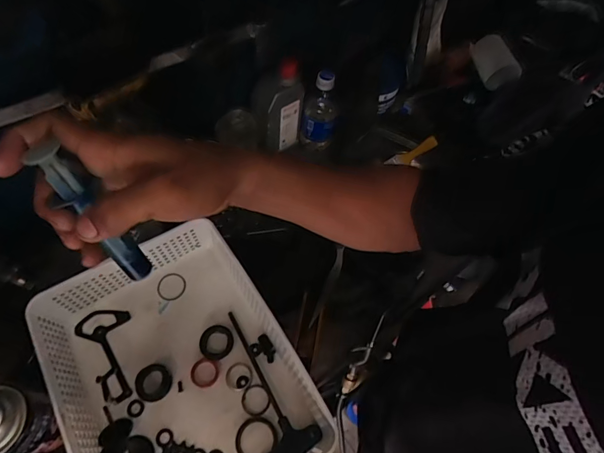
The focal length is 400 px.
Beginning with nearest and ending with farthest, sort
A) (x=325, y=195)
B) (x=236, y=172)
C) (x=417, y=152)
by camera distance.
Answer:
(x=236, y=172) < (x=325, y=195) < (x=417, y=152)

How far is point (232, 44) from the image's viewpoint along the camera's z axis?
547 millimetres

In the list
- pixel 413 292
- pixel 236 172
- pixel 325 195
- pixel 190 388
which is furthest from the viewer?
pixel 413 292

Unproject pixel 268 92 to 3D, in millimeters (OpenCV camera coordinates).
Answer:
(-55, -221, 647)

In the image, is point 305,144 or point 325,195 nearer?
point 325,195

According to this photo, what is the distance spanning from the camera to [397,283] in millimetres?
611

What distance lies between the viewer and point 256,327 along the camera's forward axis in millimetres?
557

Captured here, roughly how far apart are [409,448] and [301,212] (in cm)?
23.9

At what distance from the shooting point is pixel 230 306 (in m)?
0.571

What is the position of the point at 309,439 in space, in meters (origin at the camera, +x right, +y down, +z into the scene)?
(0.009, 0.257, 0.493)

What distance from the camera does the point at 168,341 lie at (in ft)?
1.771

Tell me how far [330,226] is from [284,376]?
25.6 cm

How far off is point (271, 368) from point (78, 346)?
10.18 inches

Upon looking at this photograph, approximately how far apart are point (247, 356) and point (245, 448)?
106 mm

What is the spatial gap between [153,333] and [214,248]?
14.4 cm

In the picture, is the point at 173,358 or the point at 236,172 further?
the point at 173,358

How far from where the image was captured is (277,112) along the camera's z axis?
2.191 feet

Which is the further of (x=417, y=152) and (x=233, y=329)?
(x=417, y=152)

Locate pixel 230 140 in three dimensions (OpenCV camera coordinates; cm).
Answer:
(-12.1, -14.6, 66.7)

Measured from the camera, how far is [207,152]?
277mm

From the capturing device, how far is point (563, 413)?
8.56 inches

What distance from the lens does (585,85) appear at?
776 millimetres

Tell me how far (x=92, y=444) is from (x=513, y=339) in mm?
453
